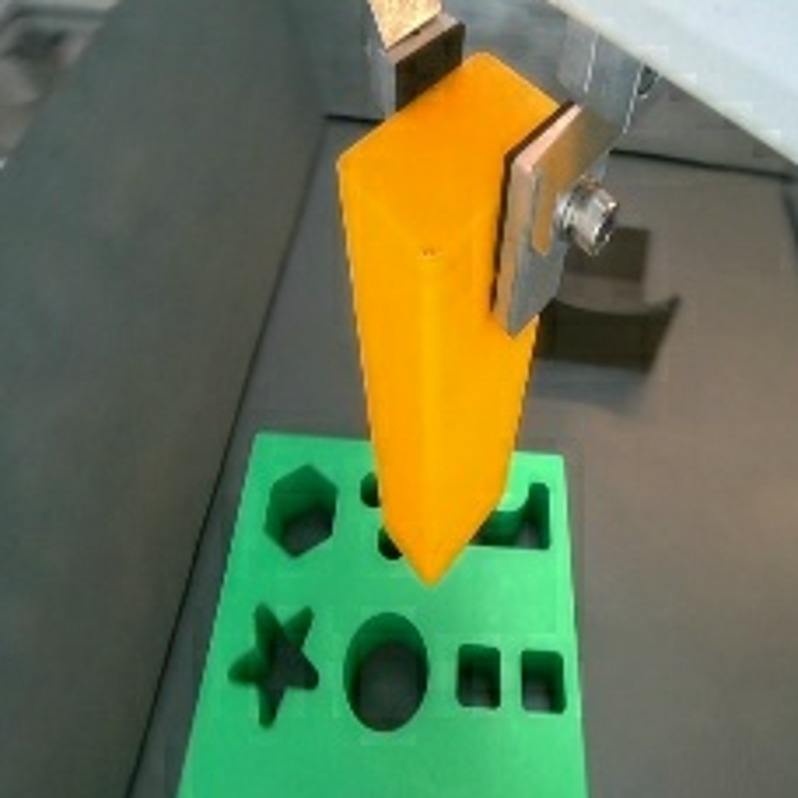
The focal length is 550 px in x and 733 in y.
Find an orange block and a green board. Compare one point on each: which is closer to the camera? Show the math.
Orange block: pixel (421, 197), depth ≈ 11.6 cm
Green board: pixel (334, 673), depth ≈ 33.2 cm
Compare the depths: 11.6 < 33.2
Answer: orange block
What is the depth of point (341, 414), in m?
0.474
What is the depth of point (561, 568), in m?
0.362
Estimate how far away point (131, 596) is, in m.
0.365
